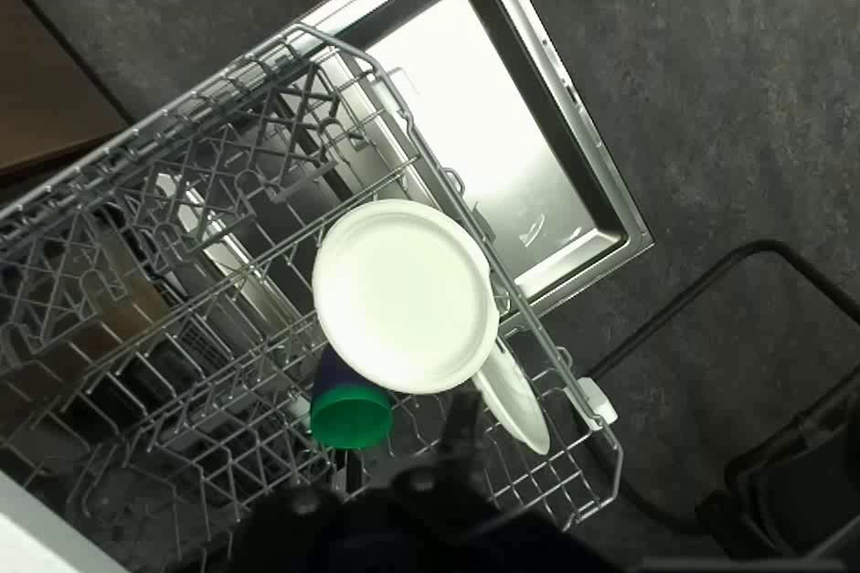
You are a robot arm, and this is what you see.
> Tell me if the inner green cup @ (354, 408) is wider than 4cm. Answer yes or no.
Yes
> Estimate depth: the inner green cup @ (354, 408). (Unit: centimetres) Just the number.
66
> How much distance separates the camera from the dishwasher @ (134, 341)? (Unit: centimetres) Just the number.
67
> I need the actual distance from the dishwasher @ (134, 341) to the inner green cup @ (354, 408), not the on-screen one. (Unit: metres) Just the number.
0.23
